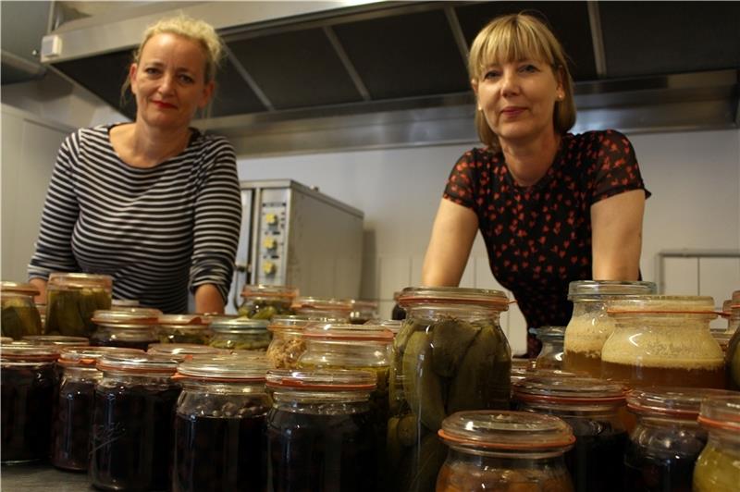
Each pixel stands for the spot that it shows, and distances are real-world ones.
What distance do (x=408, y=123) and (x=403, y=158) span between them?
18 centimetres

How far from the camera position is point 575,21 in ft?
6.71

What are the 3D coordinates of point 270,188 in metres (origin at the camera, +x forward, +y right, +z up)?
(2.54, -0.40, 0.23)

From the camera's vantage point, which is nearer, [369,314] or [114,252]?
[369,314]

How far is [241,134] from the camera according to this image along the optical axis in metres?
3.20

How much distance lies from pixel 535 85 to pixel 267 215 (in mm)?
1506

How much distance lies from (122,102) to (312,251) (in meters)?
1.07

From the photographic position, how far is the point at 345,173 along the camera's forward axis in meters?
3.06

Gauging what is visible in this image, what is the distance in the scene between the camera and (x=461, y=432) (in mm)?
440

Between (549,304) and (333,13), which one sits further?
(333,13)

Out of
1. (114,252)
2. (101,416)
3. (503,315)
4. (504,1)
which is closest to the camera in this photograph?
(101,416)

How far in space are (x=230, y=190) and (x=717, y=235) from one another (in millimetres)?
1858

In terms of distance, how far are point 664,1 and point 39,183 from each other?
2798mm

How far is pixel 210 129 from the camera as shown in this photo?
3209 mm

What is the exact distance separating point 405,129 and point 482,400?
2426 mm

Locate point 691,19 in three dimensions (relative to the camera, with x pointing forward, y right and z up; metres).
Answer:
(1.92, 0.99, 0.69)

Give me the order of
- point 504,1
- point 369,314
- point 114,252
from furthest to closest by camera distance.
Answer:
point 504,1
point 114,252
point 369,314

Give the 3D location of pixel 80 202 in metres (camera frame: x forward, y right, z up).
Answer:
(1.47, -0.68, 0.10)

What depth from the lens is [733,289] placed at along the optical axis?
2.30 m

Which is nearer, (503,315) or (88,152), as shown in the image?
(88,152)

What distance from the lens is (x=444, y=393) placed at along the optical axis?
1.68 feet

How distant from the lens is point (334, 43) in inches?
92.4

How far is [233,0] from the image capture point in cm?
231
